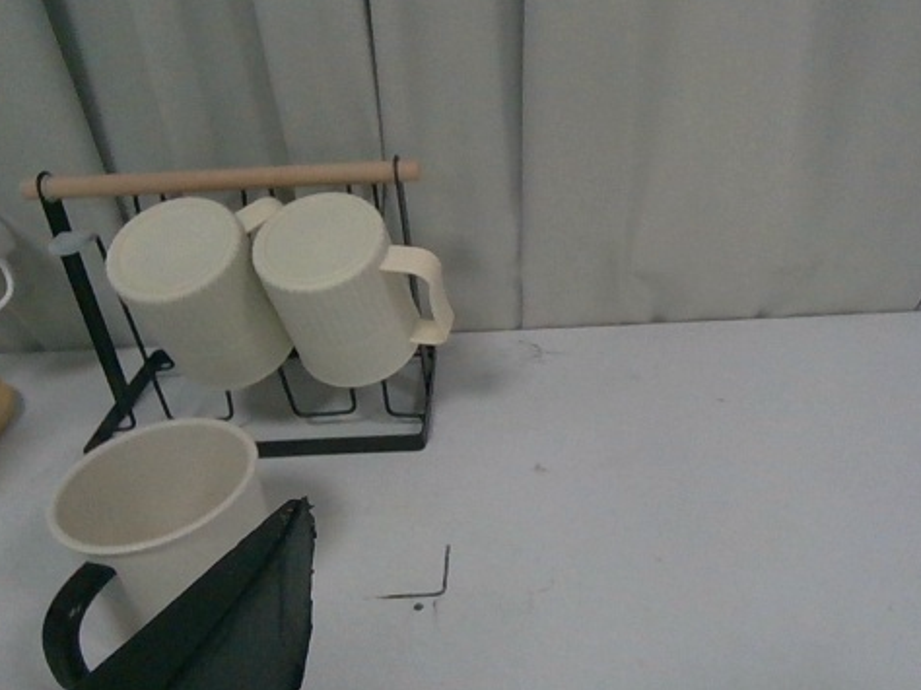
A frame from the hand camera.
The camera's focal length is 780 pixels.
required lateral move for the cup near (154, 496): left
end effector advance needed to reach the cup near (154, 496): 23 cm
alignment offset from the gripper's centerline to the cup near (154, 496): left by 21 cm / down by 21 cm
